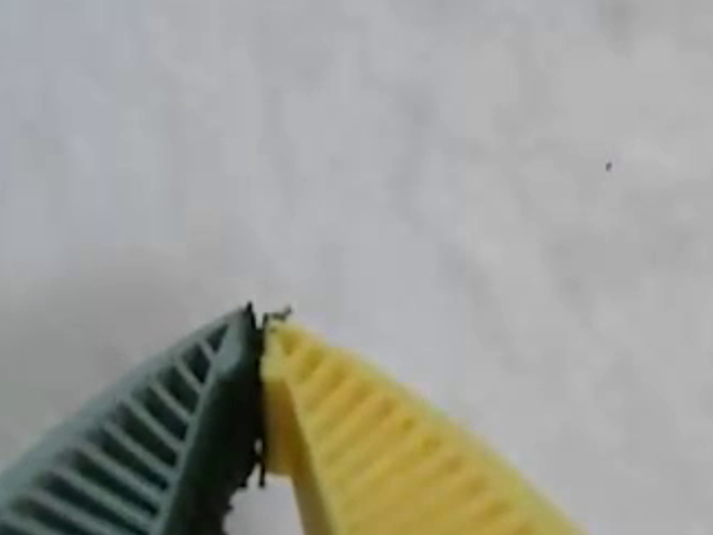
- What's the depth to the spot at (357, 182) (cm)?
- 14.3 cm
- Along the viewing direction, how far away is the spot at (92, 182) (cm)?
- 14.5 cm
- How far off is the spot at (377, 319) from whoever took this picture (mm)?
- 142 mm
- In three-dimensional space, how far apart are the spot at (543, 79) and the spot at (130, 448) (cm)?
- 8.0 cm
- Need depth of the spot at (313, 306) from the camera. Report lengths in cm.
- 14.2 cm
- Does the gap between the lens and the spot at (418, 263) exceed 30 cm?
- no
